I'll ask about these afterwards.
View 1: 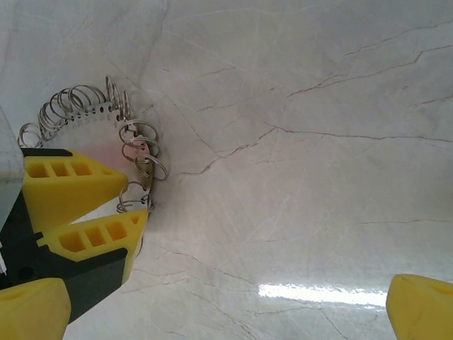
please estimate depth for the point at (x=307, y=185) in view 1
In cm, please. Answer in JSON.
{"value_cm": 14.3}
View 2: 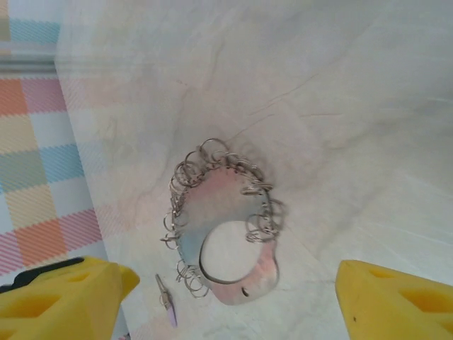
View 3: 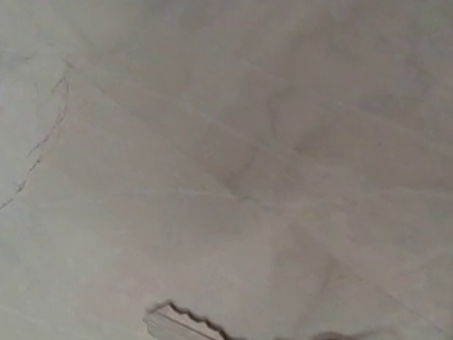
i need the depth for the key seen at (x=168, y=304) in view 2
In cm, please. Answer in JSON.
{"value_cm": 39.2}
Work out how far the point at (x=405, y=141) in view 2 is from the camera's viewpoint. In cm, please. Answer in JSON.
{"value_cm": 12.1}
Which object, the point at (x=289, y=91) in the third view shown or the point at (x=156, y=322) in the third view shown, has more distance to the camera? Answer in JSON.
{"value": "point at (x=156, y=322) in the third view shown"}
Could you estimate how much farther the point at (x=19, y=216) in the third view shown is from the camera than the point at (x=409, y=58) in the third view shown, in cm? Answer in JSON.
{"value_cm": 4.8}
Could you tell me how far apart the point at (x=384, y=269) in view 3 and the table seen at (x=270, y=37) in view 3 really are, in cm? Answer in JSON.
{"value_cm": 4.2}
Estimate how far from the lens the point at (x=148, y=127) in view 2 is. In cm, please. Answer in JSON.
{"value_cm": 32.5}
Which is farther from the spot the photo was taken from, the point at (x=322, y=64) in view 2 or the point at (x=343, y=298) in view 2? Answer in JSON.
{"value": "point at (x=322, y=64) in view 2"}
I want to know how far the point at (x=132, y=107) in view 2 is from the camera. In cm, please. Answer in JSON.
{"value_cm": 34.7}
